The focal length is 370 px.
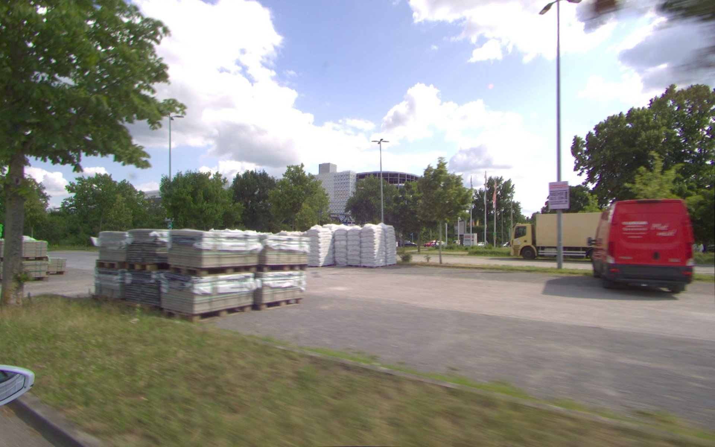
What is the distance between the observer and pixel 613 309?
27.3 feet

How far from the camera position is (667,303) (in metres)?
9.23

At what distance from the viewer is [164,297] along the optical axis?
6.15 m

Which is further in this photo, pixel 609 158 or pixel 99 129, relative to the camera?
pixel 609 158

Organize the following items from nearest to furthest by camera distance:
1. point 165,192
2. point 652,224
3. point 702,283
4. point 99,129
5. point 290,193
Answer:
point 99,129 → point 652,224 → point 702,283 → point 165,192 → point 290,193

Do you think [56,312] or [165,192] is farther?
[165,192]

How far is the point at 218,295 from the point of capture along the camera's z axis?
19.9ft

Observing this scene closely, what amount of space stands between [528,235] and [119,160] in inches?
1178

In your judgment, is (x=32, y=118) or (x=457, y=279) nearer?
(x=32, y=118)

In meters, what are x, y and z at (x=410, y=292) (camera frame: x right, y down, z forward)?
(1.48, 1.70, 10.38)

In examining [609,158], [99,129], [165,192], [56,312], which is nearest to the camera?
[56,312]

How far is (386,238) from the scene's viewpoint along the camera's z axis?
19.7 m

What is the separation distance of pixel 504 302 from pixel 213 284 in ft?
22.1

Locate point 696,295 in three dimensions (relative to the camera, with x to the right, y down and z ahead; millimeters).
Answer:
(9749, 1800, 10527)

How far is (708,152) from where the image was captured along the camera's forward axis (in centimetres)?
4763

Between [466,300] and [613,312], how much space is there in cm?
311

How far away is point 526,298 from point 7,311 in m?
10.7

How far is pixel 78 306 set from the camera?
5984 mm

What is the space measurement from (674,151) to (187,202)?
61301 mm

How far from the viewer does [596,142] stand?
165 ft

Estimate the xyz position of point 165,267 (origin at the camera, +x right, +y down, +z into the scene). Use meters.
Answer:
(-3.67, 0.67, 6.96)

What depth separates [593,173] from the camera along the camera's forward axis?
51336mm

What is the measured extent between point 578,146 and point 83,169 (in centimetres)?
5869
